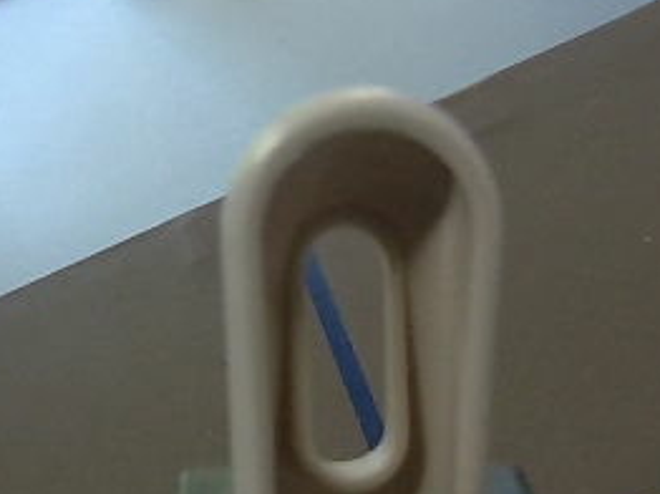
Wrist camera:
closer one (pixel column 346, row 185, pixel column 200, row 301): Pixel column 346, row 185
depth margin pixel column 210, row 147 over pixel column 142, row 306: 1155mm
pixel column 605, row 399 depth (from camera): 488mm
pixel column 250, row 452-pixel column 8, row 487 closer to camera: Pixel column 250, row 452
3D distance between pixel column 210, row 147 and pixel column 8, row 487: 1220mm
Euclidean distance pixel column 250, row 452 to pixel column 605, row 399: 376mm
